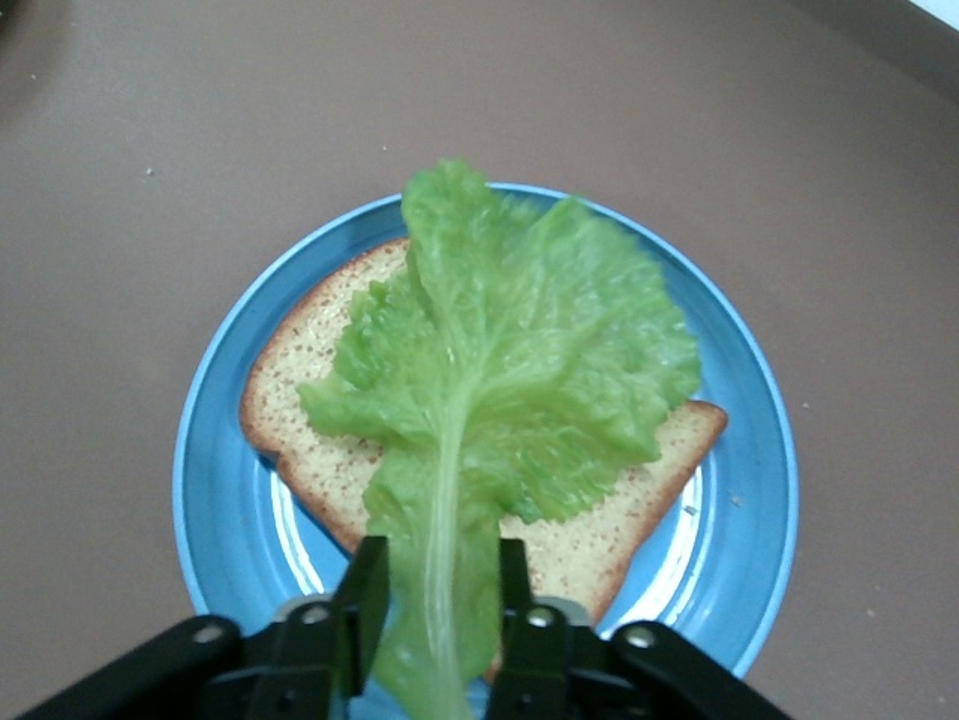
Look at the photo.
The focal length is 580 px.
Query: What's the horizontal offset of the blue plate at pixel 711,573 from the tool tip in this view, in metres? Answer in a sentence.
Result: To be in line with the blue plate at pixel 711,573, the fingertips should slide 0.086 m right.
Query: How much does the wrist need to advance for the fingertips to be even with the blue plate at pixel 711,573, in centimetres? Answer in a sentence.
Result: Moving straight along its axis, the tool tip reaches the level of the blue plate at pixel 711,573 after 2.3 cm.
